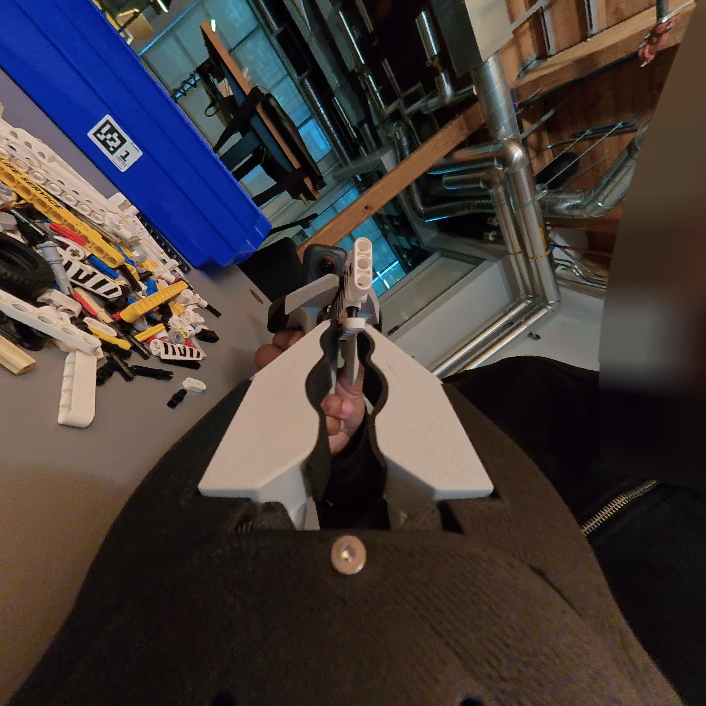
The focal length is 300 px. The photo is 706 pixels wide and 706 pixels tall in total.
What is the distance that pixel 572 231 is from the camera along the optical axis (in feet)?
9.60

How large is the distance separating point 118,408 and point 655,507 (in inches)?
13.99

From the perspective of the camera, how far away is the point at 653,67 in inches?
75.05

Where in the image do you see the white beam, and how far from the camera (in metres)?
(360, 267), 0.122 metres

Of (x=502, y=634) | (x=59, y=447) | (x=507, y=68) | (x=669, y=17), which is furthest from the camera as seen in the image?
(x=507, y=68)

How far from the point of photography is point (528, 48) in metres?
2.49

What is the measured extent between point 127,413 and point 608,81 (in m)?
3.46

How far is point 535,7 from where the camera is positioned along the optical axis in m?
2.02

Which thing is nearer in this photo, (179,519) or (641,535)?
(179,519)

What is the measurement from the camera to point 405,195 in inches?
159.29

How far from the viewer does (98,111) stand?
0.947 ft

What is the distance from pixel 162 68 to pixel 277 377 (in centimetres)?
695.9

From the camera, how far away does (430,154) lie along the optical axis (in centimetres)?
268.2

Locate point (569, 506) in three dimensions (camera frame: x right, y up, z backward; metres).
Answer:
(0.178, -0.126, -0.244)

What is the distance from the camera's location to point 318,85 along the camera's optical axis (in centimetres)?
491.9

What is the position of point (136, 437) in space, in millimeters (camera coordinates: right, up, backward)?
(-98, -39, -135)

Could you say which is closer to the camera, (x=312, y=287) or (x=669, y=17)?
(x=312, y=287)

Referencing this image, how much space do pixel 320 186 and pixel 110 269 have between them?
5.065ft
